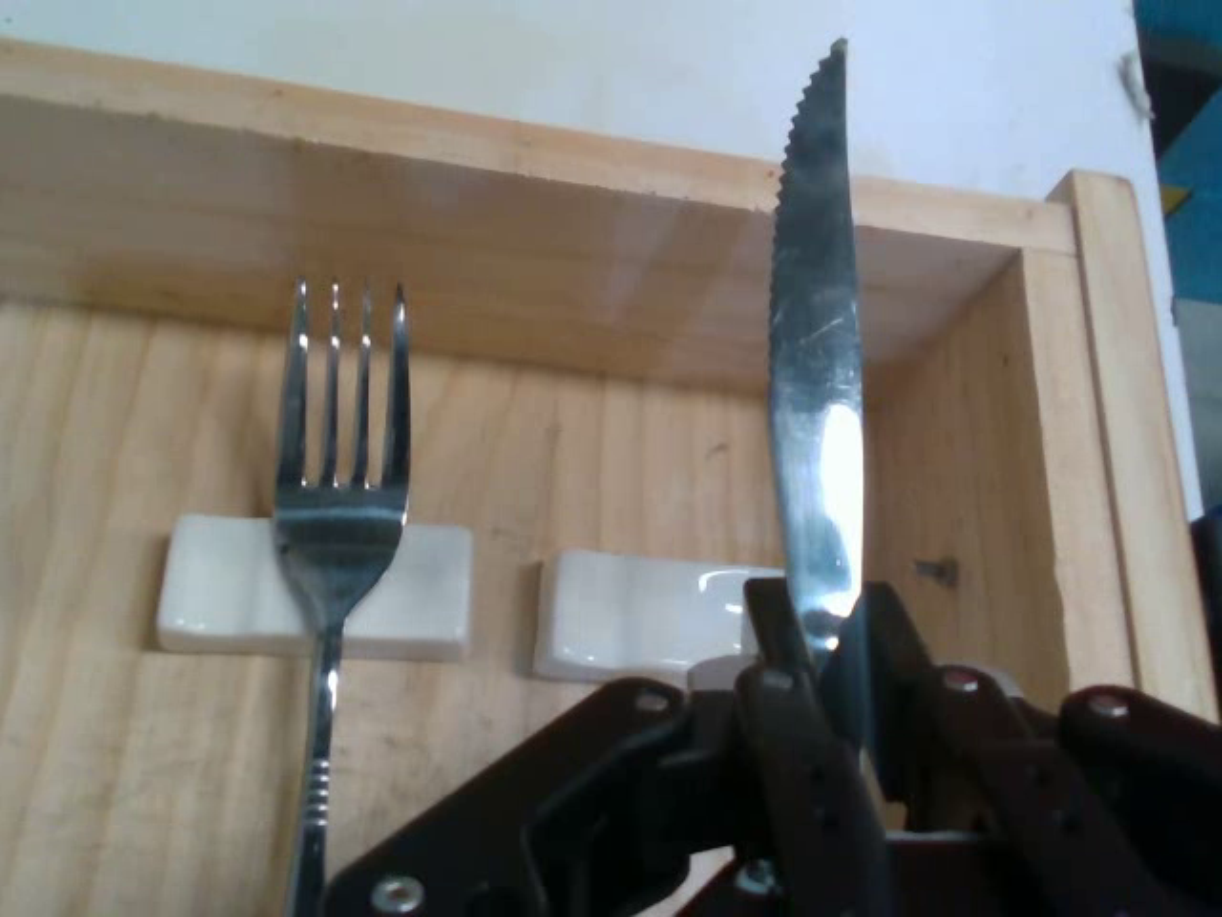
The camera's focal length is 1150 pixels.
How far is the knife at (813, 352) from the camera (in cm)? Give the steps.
Actual size ≈ 1.3 cm
Edge pixels: (770, 352), (860, 352)
Size in the image = 860 - 770 = 90 px
Depth = focal length * actual size / size in the image = 1150 * 1.3 / 90 = 16.6 cm
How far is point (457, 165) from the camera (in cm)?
26.3
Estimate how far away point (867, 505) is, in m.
0.341
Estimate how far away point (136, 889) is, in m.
0.267
